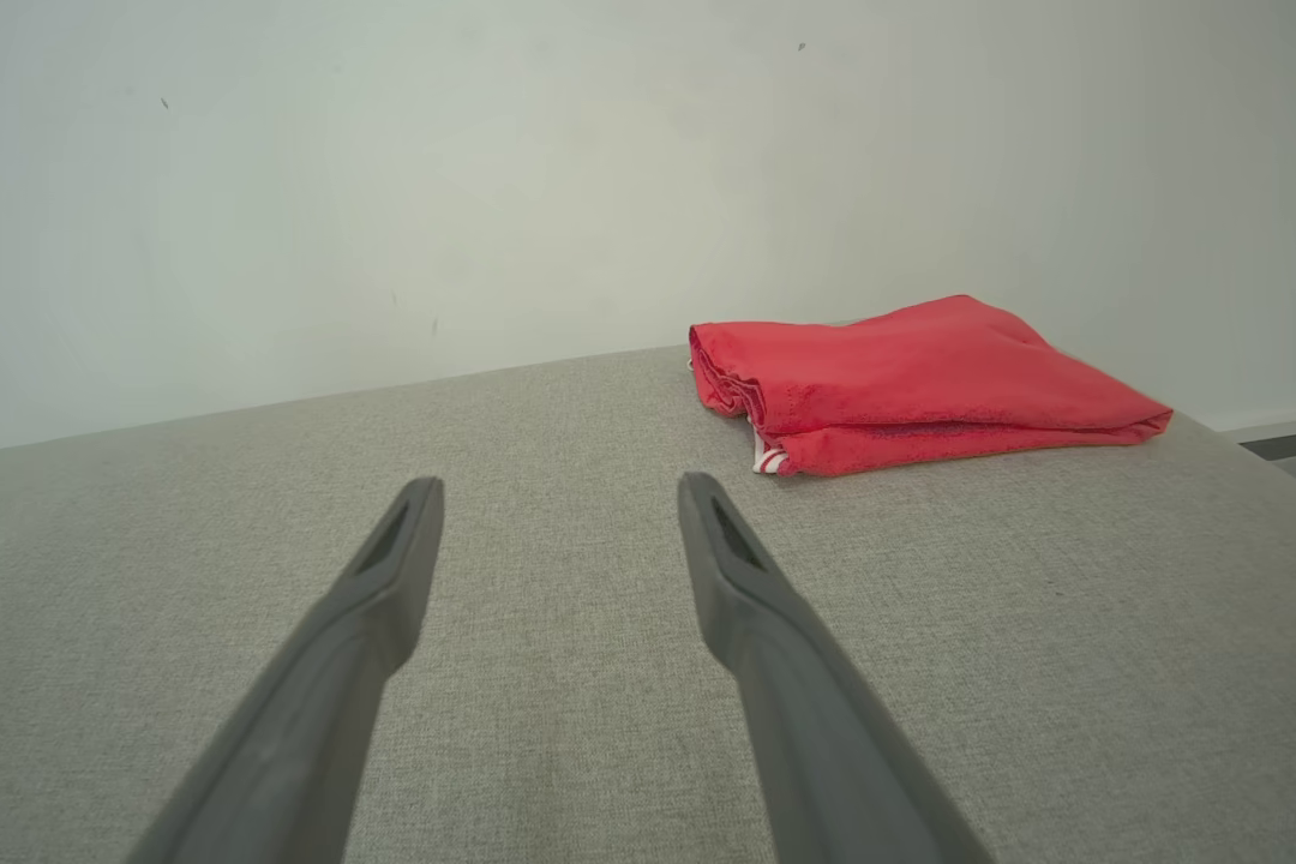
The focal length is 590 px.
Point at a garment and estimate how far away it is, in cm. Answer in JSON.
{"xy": [935, 382], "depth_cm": 28.8}
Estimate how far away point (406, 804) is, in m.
0.185
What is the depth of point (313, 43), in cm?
49.9
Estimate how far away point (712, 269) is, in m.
0.596
